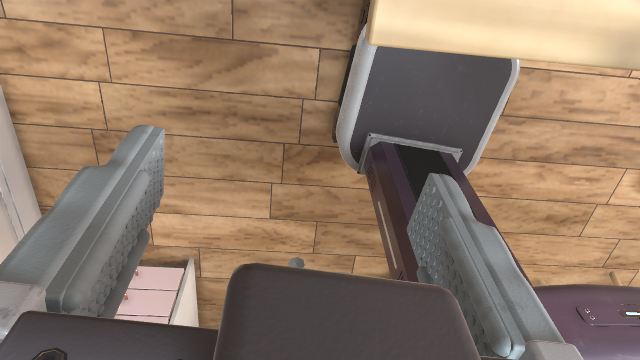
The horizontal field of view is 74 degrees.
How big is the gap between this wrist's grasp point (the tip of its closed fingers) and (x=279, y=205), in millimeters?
1385

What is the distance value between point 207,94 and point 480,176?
96.8 centimetres

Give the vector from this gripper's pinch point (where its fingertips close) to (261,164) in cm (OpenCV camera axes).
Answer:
(-19.0, -5.4, 127.9)

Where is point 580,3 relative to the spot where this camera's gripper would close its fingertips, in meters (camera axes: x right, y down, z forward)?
(0.259, -0.170, 0.248)

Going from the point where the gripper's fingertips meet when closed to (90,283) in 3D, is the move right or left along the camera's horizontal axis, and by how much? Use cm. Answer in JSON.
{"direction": "left", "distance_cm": 3.9}

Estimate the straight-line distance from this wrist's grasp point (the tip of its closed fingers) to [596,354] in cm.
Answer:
29.5

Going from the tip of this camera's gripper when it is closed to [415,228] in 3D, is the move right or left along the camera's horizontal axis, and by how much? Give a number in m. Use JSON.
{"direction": "right", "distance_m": 0.045}

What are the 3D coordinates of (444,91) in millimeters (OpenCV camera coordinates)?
(312, -221, 1060)

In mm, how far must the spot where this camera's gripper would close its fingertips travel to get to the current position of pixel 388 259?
708

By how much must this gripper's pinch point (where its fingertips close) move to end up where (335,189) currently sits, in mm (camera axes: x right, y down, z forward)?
(64, 33, 1347)

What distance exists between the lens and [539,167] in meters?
1.490

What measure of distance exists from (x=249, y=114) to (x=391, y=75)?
0.502m

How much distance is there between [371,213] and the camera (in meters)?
1.571

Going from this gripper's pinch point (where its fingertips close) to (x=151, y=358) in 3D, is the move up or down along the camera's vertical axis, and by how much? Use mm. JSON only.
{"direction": "down", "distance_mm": 26}

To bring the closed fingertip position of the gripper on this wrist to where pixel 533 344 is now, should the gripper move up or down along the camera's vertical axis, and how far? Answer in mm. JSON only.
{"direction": "down", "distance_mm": 36}

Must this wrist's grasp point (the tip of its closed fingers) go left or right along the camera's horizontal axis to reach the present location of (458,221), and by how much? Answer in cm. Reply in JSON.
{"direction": "right", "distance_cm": 5.2}

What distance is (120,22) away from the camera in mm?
1171

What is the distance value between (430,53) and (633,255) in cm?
140.8

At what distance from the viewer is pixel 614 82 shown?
52.28 inches

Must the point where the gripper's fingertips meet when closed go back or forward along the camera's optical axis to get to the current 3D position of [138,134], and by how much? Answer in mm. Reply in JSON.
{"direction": "back", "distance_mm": 23}
